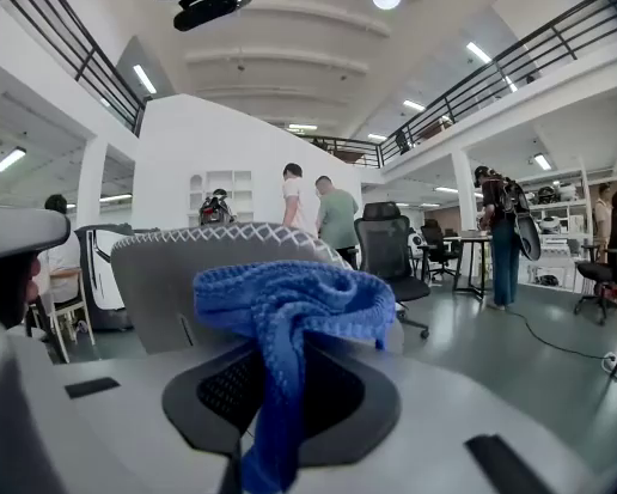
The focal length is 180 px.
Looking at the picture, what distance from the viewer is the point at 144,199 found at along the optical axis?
6.621 ft

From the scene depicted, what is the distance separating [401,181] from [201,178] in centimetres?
468.7

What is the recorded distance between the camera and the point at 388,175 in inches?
176.27

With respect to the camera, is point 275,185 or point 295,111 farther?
point 295,111

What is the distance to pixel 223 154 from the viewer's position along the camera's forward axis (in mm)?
2311

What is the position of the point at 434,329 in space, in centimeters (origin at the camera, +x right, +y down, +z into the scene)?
(109.6, 70.5, 133.7)

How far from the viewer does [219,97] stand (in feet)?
13.915

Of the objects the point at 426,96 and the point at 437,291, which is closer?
the point at 437,291

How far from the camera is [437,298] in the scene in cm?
200.6

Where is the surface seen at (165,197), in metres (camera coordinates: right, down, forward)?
(-2.035, -0.708, 2.085)

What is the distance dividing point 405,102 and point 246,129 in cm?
501.6

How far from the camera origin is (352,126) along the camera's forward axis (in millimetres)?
5603

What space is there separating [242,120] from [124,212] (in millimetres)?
4096

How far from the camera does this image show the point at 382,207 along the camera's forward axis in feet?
5.270

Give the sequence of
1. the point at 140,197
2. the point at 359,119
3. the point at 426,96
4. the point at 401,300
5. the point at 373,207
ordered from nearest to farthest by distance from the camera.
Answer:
the point at 401,300 → the point at 373,207 → the point at 140,197 → the point at 426,96 → the point at 359,119

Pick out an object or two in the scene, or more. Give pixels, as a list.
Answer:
- cloth [291, 298]

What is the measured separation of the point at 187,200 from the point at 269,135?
160.3 cm

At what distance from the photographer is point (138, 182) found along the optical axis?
78.64 inches
